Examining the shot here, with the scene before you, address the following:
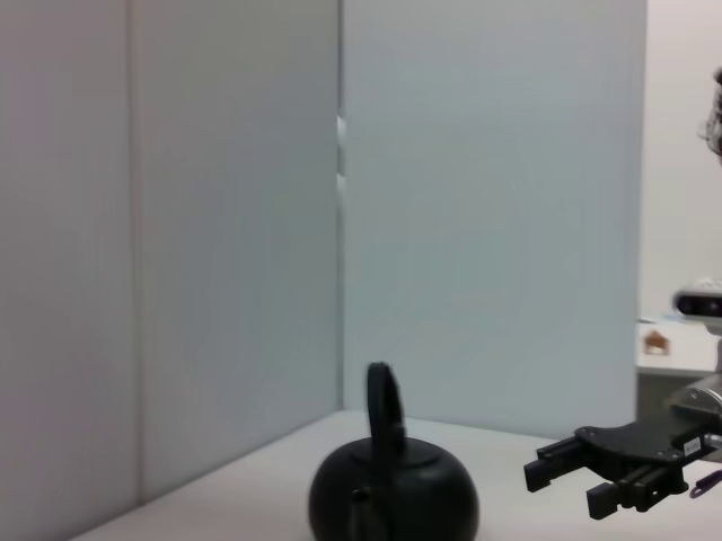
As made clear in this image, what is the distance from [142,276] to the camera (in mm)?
648

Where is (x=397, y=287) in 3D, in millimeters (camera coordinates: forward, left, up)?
(967, -63, -21)

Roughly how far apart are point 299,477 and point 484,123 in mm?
502

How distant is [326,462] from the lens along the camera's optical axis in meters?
0.54

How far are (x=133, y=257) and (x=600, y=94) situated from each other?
0.58 meters

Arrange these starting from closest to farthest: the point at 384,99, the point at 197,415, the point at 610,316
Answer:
the point at 197,415, the point at 610,316, the point at 384,99

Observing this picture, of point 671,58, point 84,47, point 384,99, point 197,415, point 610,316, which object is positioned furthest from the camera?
point 671,58

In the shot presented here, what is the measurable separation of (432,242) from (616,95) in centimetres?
29.1

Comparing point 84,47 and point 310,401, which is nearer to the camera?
point 84,47

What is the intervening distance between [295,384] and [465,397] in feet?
0.76

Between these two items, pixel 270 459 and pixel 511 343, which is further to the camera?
pixel 511 343

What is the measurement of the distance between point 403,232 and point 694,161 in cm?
165.2

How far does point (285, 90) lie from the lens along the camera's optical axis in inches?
33.77

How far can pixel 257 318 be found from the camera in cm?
81.7

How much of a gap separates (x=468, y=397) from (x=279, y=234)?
0.34m

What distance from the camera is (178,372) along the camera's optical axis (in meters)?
0.70

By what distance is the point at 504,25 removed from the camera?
2.888ft

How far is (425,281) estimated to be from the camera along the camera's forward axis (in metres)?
0.95

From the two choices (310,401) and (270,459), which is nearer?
(270,459)

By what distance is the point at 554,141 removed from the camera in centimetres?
86.5

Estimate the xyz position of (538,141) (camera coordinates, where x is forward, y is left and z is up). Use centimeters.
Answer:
(87.4, -23.4, 16.7)

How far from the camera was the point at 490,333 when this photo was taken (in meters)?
0.91

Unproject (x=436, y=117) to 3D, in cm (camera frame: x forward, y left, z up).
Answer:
(93.0, -11.2, 21.0)
